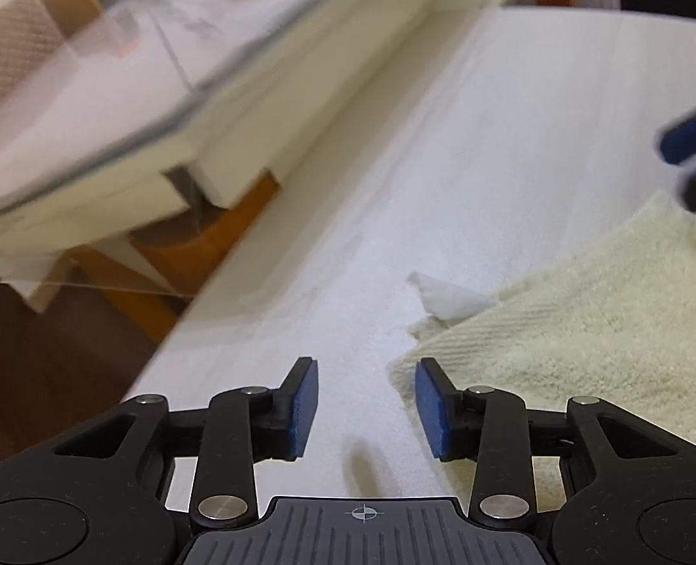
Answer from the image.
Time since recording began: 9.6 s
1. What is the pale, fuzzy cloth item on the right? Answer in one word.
Towel
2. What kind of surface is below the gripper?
It is a smooth, white tabletop.
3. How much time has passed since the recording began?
9.6 seconds
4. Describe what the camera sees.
A black gripper with blue pads on its fingers is over a white table, next to a pale cream towel with a small white tag at its edge. Another pale piece of furniture and some brown wooden parts are blurred at the upper left. A bit of something dark blue and black shows at the right edge.
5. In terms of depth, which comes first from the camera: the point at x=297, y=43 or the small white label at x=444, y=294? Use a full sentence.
Weighing the point at x=297, y=43 against the small white label at x=444, y=294 for camera distance, the nearer is the small white label.
